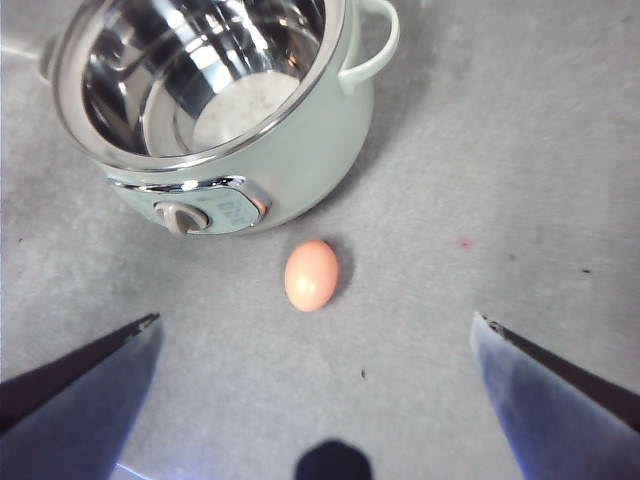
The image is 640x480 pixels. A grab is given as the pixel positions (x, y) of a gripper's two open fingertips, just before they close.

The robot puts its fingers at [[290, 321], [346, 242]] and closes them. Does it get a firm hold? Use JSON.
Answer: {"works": true}

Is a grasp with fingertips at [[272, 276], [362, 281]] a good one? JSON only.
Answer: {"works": true}

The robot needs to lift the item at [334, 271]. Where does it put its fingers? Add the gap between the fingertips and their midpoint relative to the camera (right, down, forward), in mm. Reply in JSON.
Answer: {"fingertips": [[280, 280], [352, 277]], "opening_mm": 62, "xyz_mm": [-10, 34, 377]}

